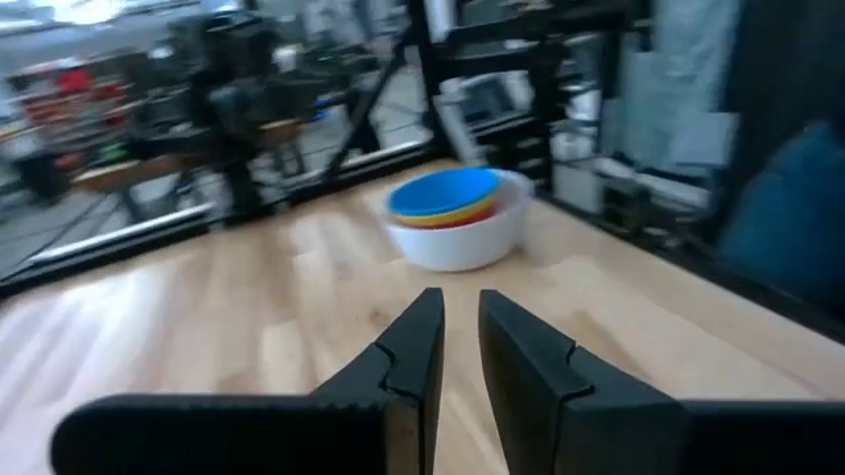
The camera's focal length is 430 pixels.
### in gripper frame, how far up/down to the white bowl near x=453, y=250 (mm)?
94 down

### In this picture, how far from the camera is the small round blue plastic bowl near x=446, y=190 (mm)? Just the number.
516

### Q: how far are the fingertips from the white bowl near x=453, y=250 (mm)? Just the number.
307

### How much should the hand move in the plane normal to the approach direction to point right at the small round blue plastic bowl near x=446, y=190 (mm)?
14 to the right, 62 down

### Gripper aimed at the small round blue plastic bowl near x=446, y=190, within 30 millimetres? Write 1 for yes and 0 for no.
0

